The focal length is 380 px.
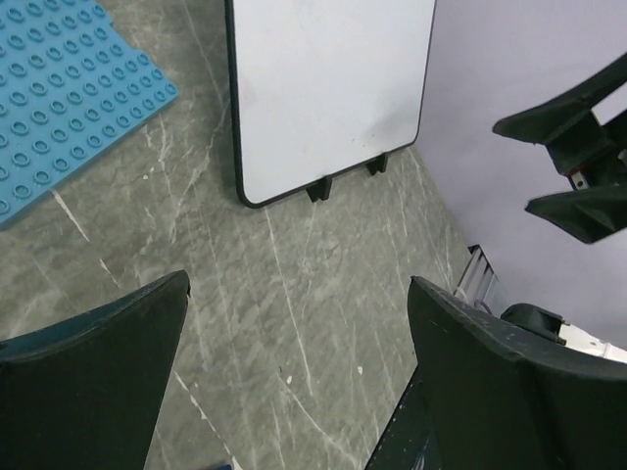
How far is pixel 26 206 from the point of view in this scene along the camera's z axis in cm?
24.7

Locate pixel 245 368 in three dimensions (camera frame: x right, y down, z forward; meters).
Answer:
(-0.059, 0.116, 0.339)

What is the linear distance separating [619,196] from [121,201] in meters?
0.390

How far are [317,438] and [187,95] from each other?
0.364m

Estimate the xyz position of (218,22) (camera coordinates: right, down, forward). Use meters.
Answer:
(-0.110, -0.255, 0.450)

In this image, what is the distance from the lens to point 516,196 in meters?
0.712

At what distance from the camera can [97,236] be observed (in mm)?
286

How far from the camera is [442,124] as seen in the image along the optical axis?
721 mm

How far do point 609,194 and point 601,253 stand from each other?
19.23 inches

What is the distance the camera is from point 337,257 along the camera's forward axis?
47.2 centimetres

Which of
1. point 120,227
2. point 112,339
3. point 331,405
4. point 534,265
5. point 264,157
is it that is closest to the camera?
point 112,339

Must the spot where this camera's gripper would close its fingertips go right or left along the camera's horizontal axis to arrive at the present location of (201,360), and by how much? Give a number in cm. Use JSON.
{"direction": "left", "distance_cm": 8.5}

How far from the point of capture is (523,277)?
0.776m

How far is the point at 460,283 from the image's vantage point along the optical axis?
26.97 inches

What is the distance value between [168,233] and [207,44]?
0.769 feet

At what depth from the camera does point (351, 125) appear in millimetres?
470

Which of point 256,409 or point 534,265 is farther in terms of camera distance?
point 534,265

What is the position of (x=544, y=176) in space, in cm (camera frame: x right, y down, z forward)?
(41.2, -10.8, 67.5)

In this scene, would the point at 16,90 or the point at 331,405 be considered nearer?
the point at 16,90

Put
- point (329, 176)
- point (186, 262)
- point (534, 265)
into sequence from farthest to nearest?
point (534, 265) > point (329, 176) > point (186, 262)

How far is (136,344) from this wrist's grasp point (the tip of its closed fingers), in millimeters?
62

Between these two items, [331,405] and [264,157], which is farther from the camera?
[331,405]

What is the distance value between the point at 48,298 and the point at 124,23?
265mm

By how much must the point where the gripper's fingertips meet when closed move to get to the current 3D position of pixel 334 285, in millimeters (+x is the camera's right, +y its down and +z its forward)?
(32, 39, 303)

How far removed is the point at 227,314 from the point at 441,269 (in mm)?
427

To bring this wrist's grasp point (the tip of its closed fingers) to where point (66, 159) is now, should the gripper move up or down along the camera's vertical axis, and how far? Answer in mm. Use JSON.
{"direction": "up", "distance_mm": 73}

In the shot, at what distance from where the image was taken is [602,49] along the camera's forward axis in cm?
56.6
